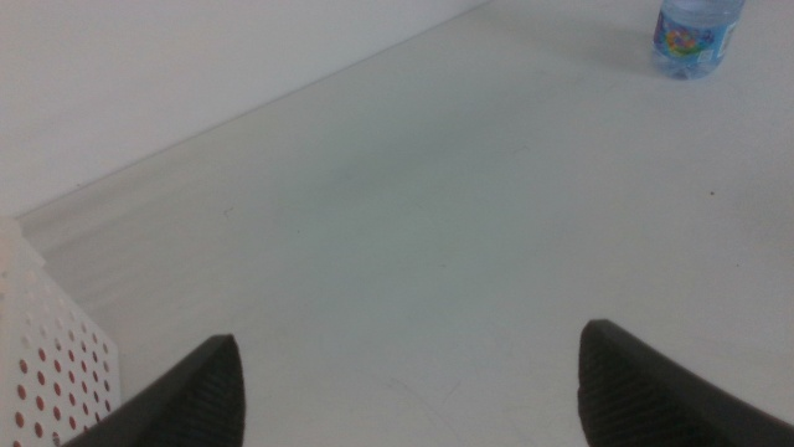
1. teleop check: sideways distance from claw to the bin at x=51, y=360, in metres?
Left 0.214 m.
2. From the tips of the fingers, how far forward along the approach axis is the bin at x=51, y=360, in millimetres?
190 mm.
